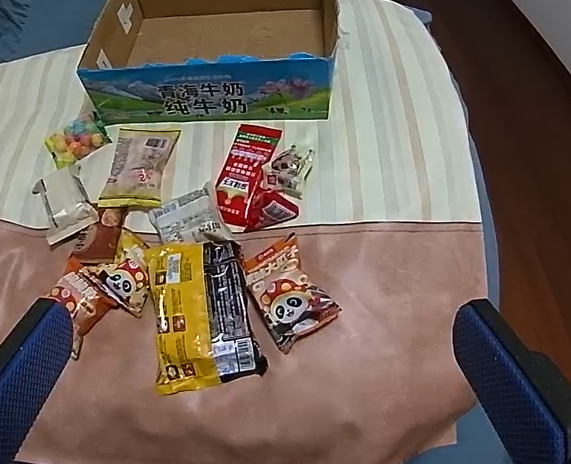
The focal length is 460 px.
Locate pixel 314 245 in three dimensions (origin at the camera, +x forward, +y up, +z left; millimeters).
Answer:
(543, -16, -34)

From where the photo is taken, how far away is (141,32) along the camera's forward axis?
0.729 m

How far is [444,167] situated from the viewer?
58.2cm

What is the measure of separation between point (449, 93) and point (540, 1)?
5.864ft

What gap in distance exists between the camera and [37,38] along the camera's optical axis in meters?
1.234

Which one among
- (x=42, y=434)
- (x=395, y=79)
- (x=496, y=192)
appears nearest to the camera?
(x=42, y=434)

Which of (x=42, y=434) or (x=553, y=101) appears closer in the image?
(x=42, y=434)

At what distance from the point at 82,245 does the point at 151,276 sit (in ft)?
0.371

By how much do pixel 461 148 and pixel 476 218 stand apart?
0.104 m

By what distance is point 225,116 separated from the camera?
62.1 centimetres

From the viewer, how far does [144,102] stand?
595 mm

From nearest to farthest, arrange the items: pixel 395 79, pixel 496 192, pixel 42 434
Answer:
pixel 42 434 < pixel 395 79 < pixel 496 192

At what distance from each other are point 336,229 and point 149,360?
26.9 centimetres

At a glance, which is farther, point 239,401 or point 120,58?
point 120,58

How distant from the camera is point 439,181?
574mm

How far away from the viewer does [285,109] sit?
608mm

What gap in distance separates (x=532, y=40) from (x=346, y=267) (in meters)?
2.112

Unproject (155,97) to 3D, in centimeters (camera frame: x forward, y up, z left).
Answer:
(58.4, 17.9, 17.5)

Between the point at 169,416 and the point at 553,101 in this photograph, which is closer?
the point at 169,416

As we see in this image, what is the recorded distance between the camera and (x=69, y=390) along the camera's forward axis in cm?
47.7

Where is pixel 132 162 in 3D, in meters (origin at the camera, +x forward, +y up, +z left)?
(0.581, 0.089, 0.202)

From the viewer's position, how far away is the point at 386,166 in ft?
1.924

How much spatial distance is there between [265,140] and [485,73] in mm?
1662
